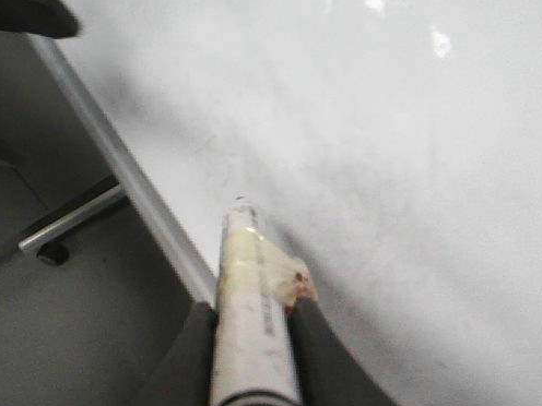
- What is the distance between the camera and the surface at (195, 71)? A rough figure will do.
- 293 millimeters
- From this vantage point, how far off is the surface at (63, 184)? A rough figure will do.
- 1301 millimeters
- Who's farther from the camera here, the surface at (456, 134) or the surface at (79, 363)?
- the surface at (79, 363)
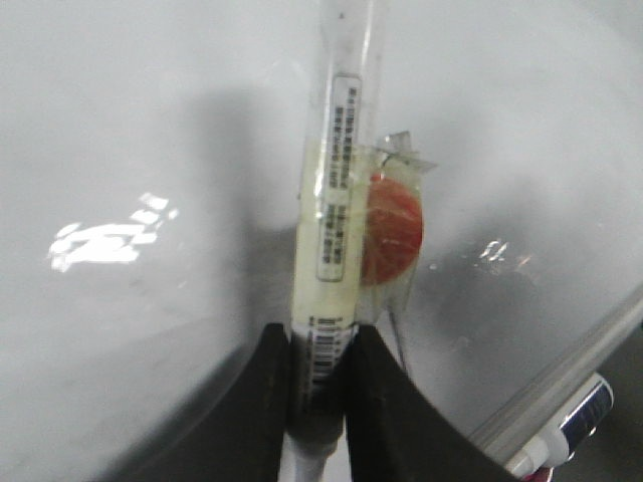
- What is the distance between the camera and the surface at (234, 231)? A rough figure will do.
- 137 millimeters
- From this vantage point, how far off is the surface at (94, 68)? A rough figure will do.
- 115 millimeters
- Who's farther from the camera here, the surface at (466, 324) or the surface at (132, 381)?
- the surface at (466, 324)
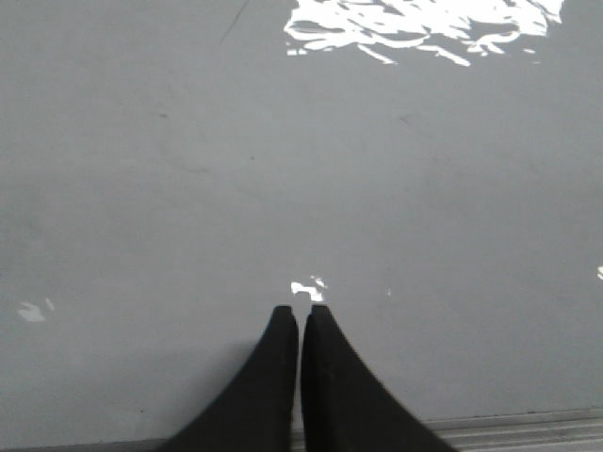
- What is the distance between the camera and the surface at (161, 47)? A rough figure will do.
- 147 millimeters
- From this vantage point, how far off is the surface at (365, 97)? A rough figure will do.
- 152 millimeters
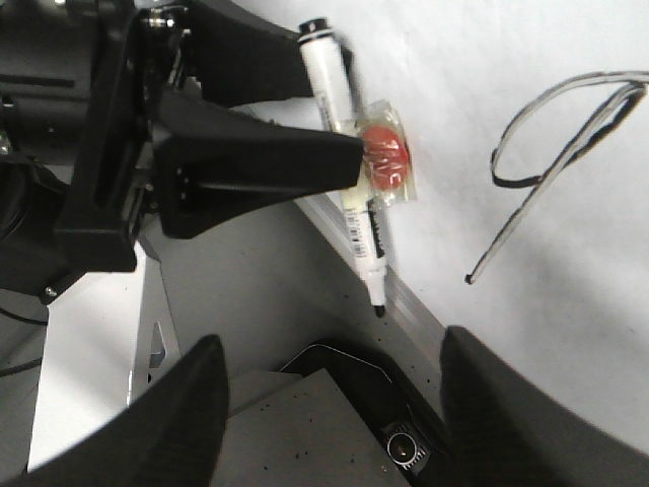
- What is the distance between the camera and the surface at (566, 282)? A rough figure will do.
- 188 millimeters
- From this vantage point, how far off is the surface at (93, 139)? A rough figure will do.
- 149 millimeters
